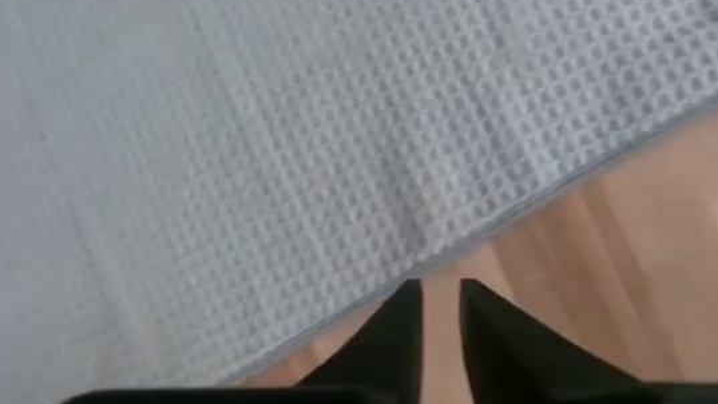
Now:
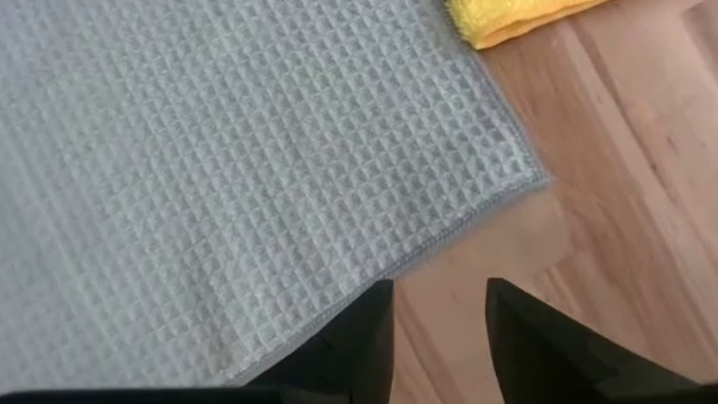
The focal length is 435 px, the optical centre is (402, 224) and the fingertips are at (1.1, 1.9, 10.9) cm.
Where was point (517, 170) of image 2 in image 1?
out of view
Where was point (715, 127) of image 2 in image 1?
out of view
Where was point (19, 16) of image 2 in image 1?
out of view
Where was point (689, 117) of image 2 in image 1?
out of view
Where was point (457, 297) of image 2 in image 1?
[665, 201]
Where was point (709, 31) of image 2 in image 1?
out of view
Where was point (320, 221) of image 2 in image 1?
[521, 110]
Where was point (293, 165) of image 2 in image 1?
[495, 52]
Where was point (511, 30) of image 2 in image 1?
out of view
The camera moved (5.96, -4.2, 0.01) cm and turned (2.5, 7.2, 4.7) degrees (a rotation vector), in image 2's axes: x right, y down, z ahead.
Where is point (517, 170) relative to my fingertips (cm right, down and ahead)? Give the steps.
Same point in image 1: out of view, so can't triangulate
Depth by eye ≈ 19.3 cm
Right of the camera = (x - centre x) * depth / focal length = (517 - 402) * 19.3 / 435 = 5.1 cm
Down from the camera = (y - centre y) * depth / focal length = (170 - 224) * 19.3 / 435 = -2.4 cm
From the fingertips = (right, down, depth) - fingertips = (5.1, -2.4, 19.3) - (1.1, 1.9, 10.9) = (4.0, -4.3, 8.4) cm
If I closed now, would that point be between the fingertips? no
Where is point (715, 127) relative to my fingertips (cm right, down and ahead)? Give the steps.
Same point in image 1: out of view, so can't triangulate
Depth by eye ≈ 19.4 cm
Right of the camera ≈ 14.1 cm
Down from the camera ≈ -4.4 cm
From the fingertips = (right, down, depth) - fingertips = (14.1, -4.4, 19.4) - (1.1, 1.9, 10.9) = (13.0, -6.3, 8.5) cm
If I closed now, would that point be between the fingertips? no
